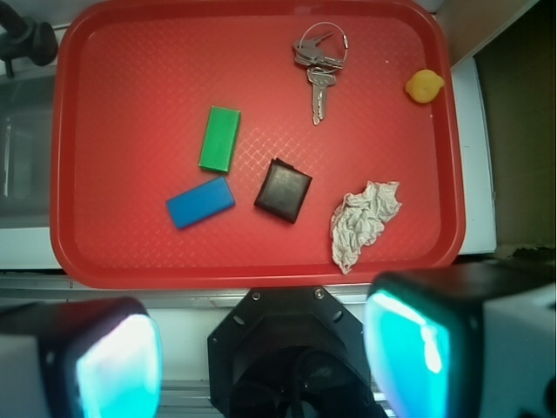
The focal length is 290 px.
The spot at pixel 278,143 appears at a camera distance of 11.6 in.
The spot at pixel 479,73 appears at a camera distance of 12.0 in.
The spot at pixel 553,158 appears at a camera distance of 8.9 in.
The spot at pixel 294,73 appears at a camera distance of 11.7 in.
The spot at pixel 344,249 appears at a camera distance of 11.0 in.
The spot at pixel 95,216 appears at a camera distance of 11.3 in.
